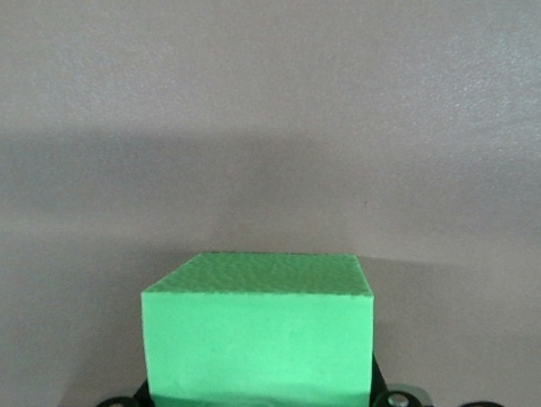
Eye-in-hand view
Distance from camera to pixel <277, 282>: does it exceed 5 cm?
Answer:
yes
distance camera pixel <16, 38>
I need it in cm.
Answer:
Somewhere near 17.2 cm.
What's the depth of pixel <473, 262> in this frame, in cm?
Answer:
Pixel <473, 262> sits about 16.2 cm away.
